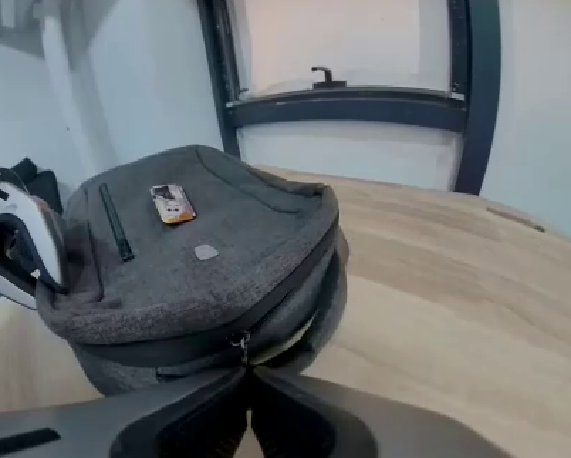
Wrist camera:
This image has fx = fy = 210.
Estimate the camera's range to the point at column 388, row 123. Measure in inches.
approx. 25.1 in
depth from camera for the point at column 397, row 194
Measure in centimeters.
approx. 36.3 cm
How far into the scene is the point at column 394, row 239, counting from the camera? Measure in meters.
approx. 0.245 m
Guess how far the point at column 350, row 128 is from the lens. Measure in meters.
approx. 0.708 m
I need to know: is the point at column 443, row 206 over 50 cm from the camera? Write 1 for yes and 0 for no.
0
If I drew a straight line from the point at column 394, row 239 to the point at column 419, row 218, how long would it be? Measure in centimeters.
approx. 8.2 cm
